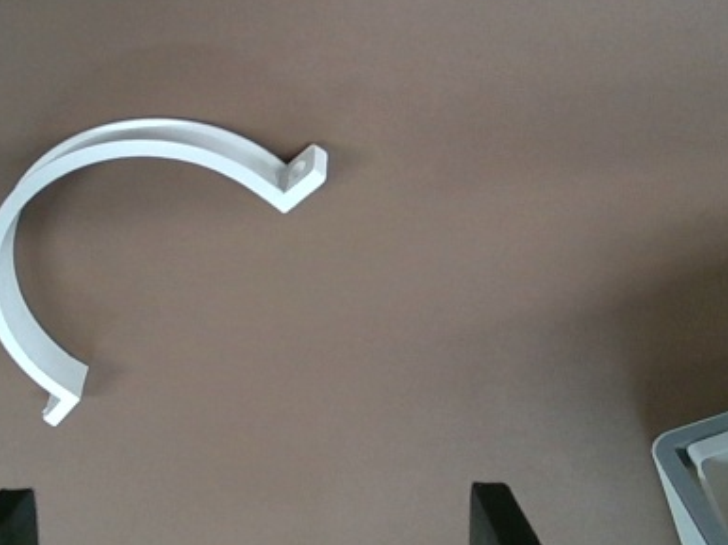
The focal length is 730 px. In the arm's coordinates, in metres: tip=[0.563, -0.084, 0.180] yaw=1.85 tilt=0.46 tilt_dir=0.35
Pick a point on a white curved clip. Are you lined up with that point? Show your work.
White curved clip: pixel (219, 149)
Going straight down, the gripper lands at: (261, 166)
Offset right in the picture ≈ -0.017 m
Offset up in the picture ≈ 0.007 m
Picture right, in the arm's axes = (cos(yaw), sin(yaw)) = (cos(1.85), sin(1.85)) = (-0.276, 0.961)
Picture up, in the arm's axes = (-sin(yaw), cos(yaw)) = (-0.961, -0.276)
Move = offset right × picture right + offset up × picture up = -0.017 × (-0.276, 0.961) + 0.007 × (-0.961, -0.276) = (-0.002, -0.018) m
Target = tip + move = (0.563, -0.084) + (-0.002, -0.018) = (0.561, -0.102) m
Length of the move = √((-0.002)² + (-0.018)²) = 0.018 m
Lined up (within 0.02 m)? 0.018 < 0.02, so yes
